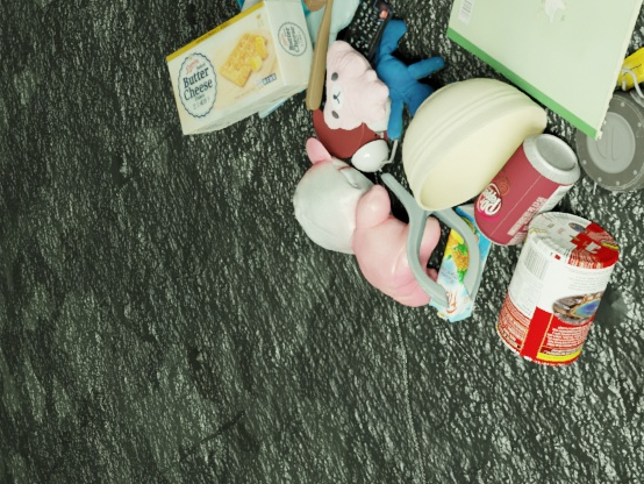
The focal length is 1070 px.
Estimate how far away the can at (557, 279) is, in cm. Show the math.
Edges: (583, 218), (531, 361)
True size ≈ 14.4 cm
Apparent size = sqrt((583 - 531)^2 + (361 - 218)^2) = 152 px
Depth = focal length * true size / apparent size = 1070 * 14.4 / 152 = 101.4 cm
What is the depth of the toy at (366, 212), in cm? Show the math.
Edges: (300, 180), (434, 273)
True size ≈ 18.2 cm
Apparent size = sqrt((434 - 300)^2 + (273 - 180)^2) = 163 px
Depth = focal length * true size / apparent size = 1070 * 18.2 / 163 = 119.5 cm
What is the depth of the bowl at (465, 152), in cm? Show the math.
Edges: (414, 199), (524, 93)
True size ≈ 14.8 cm
Apparent size = sqrt((524 - 414)^2 + (199 - 93)^2) = 153 px
Depth = focal length * true size / apparent size = 1070 * 14.8 / 153 = 103.5 cm
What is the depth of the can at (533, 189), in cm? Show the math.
Edges: (565, 143), (485, 236)
True size ≈ 12.0 cm
Apparent size = sqrt((565 - 485)^2 + (236 - 143)^2) = 123 px
Depth = focal length * true size / apparent size = 1070 * 12.0 / 123 = 104.4 cm
